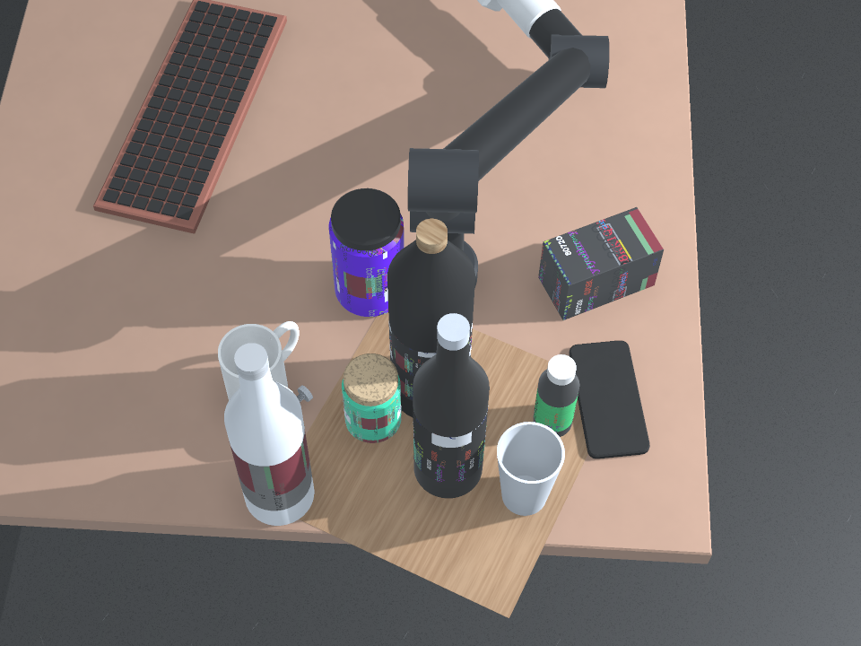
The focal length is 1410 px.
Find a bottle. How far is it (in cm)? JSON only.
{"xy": [449, 414], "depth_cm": 136.9}
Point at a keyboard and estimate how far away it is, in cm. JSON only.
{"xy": [191, 116], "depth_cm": 178.6}
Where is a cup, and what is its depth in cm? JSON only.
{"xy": [528, 462], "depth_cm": 152.2}
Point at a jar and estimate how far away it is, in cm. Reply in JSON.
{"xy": [364, 248], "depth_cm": 152.9}
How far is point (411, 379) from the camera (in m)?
1.509
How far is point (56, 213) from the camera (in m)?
1.726
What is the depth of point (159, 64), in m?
1.850
